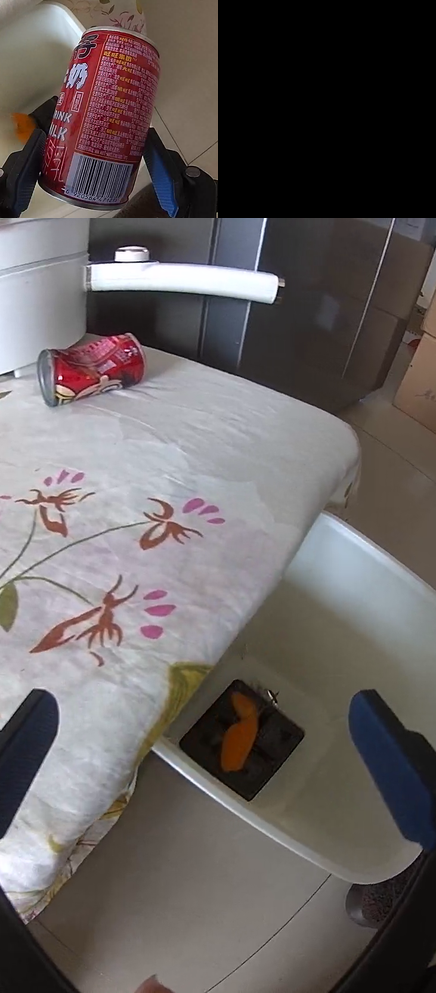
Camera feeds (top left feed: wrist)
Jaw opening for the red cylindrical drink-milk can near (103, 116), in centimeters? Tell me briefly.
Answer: Around 4.6 centimeters across.
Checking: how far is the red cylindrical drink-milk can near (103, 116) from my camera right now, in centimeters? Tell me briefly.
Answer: I'd say 8.6 centimeters.
